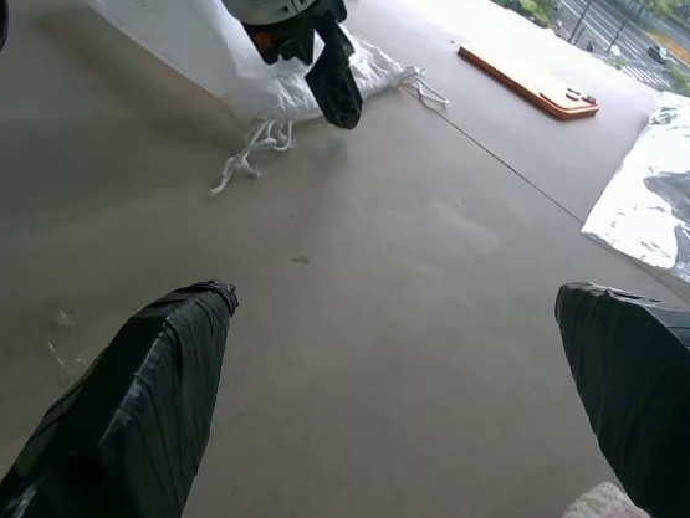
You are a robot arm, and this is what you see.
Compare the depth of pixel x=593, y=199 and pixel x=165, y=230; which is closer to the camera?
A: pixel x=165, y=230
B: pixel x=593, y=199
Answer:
A: pixel x=165, y=230
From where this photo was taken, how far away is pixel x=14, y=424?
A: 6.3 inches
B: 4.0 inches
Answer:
A: 6.3 inches
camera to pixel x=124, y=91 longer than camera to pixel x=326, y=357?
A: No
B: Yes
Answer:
B: Yes
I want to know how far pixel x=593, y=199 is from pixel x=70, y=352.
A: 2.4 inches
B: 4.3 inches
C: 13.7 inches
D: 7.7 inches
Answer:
C: 13.7 inches
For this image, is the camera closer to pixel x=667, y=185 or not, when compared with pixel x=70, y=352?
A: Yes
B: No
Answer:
B: No
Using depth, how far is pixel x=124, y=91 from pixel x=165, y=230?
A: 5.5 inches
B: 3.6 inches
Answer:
A: 5.5 inches
